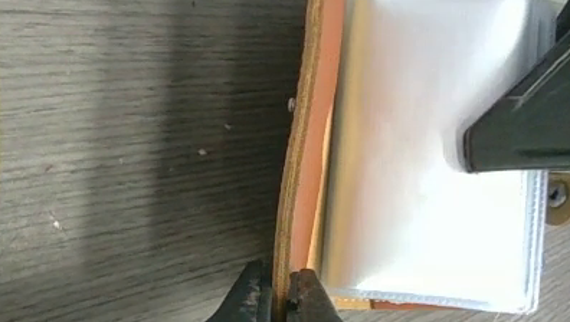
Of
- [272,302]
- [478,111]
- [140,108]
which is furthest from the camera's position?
[478,111]

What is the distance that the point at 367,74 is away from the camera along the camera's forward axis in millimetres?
188

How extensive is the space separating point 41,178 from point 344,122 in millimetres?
88

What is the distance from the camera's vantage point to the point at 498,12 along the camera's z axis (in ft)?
0.596

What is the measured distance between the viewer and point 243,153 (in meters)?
0.180

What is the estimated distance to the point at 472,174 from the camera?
0.177m

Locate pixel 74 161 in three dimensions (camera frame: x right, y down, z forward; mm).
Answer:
(-49, 0, 145)

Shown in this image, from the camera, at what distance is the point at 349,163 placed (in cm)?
18.5

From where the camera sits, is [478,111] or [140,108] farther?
[478,111]

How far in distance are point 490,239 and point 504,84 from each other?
44 mm

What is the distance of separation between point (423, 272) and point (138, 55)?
0.322 ft

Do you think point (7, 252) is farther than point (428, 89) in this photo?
No

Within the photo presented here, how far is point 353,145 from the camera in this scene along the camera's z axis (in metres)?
0.185

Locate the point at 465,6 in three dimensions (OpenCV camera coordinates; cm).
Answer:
(5.3, -4.5, 18.5)

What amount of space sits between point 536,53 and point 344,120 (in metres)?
0.059

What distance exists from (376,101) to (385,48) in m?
0.016

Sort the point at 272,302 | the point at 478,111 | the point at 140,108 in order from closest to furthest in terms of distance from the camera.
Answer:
the point at 272,302, the point at 140,108, the point at 478,111

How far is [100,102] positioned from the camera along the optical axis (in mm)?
150

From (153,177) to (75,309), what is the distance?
0.038 m

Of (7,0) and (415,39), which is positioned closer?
(7,0)

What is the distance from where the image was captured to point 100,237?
14.7 cm

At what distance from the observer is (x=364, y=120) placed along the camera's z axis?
0.186 metres

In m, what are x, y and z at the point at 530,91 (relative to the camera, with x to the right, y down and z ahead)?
(0.067, -0.019, 0.171)
